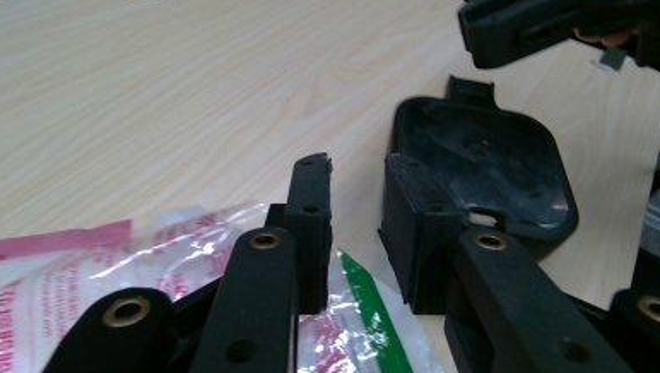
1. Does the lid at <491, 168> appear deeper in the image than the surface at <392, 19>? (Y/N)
N
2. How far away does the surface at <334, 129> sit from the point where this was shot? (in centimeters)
Somewhere near 29.2 centimeters.
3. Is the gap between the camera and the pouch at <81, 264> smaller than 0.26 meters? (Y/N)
Y
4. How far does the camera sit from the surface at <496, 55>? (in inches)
Close to 6.2 inches.
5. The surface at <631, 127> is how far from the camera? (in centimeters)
It's 32.2 centimeters away.
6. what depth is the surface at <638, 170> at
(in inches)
Estimated at 11.3 inches.
